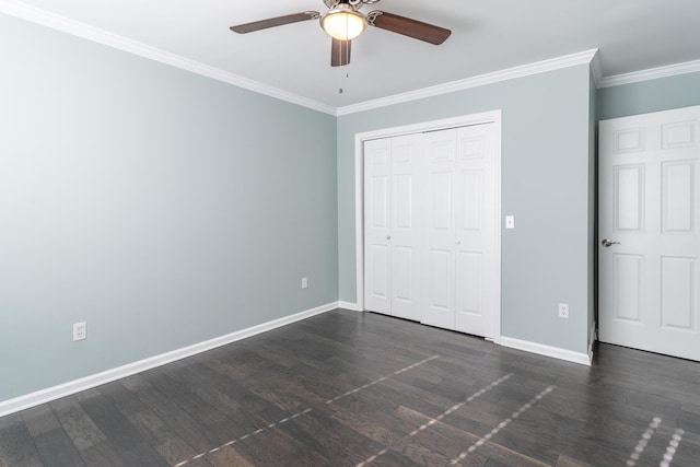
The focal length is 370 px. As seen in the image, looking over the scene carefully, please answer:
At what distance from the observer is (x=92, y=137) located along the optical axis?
257 cm

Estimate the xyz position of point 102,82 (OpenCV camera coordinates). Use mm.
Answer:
(-1747, -1064, 2607)

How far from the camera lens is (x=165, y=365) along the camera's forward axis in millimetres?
2949

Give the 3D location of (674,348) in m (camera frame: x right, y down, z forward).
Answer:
(2.69, 0.95, 3.07)

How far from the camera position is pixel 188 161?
3.11 meters

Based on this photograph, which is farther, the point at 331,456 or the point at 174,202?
the point at 174,202

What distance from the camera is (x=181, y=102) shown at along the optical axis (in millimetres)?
3049

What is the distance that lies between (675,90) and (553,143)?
119 centimetres

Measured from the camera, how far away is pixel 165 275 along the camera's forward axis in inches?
117

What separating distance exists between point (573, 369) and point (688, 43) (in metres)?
2.56

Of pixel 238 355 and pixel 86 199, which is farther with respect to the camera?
pixel 238 355

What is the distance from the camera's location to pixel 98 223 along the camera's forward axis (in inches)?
103

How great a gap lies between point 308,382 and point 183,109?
2394 mm

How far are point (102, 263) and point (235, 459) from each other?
1696mm

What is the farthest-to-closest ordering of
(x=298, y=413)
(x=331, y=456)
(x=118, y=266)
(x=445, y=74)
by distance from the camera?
(x=445, y=74) > (x=118, y=266) > (x=298, y=413) > (x=331, y=456)

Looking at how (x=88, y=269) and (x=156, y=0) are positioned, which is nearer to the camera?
(x=156, y=0)

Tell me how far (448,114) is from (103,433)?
3.67 metres

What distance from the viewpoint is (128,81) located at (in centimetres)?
273

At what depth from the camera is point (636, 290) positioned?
10.6 ft

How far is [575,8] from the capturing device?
7.39 ft

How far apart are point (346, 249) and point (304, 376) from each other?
2031 millimetres

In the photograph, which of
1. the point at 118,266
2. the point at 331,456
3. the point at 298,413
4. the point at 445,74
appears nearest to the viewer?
the point at 331,456

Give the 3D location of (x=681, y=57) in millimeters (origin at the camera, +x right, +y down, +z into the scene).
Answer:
(2665, -1414, 2969)
